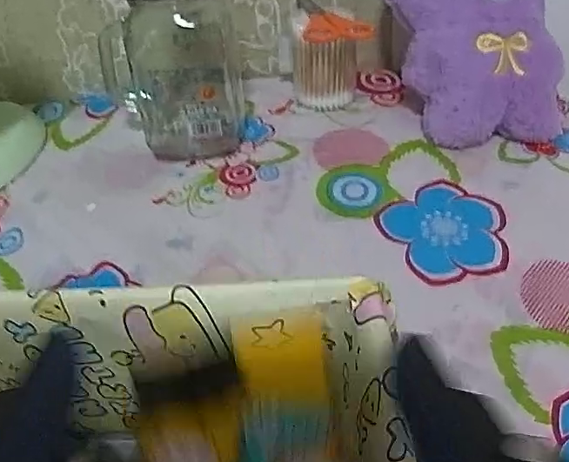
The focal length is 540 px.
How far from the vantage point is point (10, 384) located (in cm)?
18.2

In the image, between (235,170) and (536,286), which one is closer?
(536,286)

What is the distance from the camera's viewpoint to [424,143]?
1.292 ft

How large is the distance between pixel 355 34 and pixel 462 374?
24.8 centimetres

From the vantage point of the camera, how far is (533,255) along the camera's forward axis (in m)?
0.30

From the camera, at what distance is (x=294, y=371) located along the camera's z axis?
16.4 centimetres

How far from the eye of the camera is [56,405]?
0.306ft

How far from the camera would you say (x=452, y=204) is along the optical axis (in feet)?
1.11

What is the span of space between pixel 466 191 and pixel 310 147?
12.2cm

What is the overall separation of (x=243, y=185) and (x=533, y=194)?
0.20m

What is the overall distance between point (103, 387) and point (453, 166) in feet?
0.93

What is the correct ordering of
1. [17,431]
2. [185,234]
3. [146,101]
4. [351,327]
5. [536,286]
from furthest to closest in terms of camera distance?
[146,101]
[185,234]
[536,286]
[351,327]
[17,431]

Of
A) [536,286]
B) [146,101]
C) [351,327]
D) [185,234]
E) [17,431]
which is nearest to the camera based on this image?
[17,431]

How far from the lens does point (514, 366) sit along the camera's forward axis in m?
0.24

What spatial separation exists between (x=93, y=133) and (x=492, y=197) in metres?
0.33

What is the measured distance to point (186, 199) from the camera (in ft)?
1.19

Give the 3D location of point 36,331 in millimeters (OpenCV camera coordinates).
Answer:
(-83, 35, 165)

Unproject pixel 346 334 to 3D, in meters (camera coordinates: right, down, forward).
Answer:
(0.020, 0.032, 0.165)

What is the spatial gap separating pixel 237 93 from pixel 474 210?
0.611ft

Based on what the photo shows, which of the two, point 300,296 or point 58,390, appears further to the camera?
point 300,296

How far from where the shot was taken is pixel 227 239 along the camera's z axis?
328 millimetres

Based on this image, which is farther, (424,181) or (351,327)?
(424,181)

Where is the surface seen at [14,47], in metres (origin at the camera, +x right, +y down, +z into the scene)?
(-0.266, -0.182, 0.462)
